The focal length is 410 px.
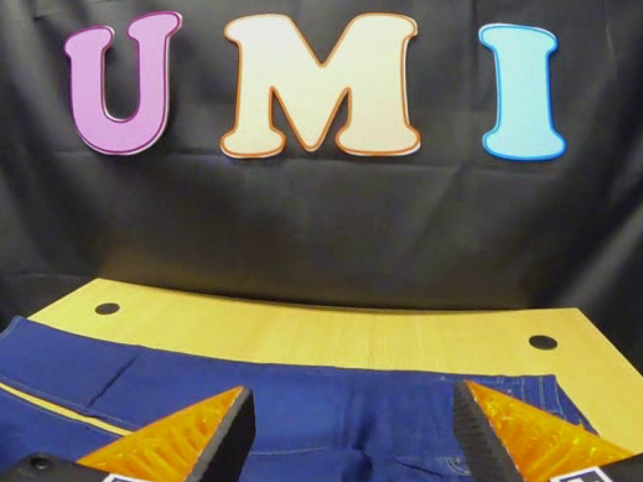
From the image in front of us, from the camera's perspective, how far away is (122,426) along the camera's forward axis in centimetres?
42.7

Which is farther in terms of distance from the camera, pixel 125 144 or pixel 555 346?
pixel 125 144

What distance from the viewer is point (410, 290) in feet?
2.724

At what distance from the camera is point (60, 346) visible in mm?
605

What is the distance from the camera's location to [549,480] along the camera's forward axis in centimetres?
6.7

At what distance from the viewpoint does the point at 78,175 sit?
2.751 feet

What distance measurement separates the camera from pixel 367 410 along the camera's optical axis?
0.478 m

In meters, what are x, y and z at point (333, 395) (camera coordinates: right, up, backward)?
(0.013, -0.241, -0.511)

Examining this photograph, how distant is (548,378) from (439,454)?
23.5 centimetres

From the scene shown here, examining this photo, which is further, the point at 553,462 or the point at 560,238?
the point at 560,238

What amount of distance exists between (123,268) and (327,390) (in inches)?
25.77

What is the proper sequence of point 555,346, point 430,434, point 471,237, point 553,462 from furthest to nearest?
point 471,237 → point 555,346 → point 430,434 → point 553,462

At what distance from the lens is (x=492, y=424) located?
0.111 m

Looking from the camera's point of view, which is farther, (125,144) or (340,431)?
(125,144)

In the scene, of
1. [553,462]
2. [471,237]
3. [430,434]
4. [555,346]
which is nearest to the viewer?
[553,462]

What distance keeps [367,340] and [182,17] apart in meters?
0.847

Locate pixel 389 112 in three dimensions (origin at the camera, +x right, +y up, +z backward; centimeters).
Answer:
(13.1, 28.5, -73.6)

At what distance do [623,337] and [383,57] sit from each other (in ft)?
3.195

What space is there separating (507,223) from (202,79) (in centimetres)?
72.5

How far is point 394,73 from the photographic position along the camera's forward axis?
71.2 centimetres

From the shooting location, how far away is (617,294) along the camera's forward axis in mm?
766

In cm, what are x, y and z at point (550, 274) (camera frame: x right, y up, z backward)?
(50.9, -9.3, -78.7)

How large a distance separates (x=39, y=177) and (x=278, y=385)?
33.71 inches
